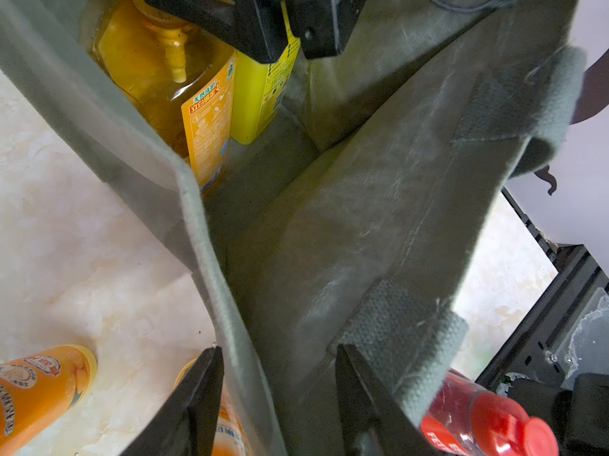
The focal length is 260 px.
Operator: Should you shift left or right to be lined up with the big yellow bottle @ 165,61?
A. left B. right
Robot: A
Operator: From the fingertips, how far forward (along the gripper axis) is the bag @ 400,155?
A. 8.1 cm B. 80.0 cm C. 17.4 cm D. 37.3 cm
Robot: A
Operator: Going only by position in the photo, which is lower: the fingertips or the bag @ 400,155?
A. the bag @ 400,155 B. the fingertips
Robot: B
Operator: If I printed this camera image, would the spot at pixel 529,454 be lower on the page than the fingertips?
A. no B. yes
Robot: B
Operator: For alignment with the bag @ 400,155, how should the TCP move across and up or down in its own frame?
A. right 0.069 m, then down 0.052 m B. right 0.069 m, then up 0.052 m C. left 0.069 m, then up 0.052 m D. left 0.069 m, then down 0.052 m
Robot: B
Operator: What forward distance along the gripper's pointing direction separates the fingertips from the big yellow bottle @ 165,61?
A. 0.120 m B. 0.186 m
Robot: A
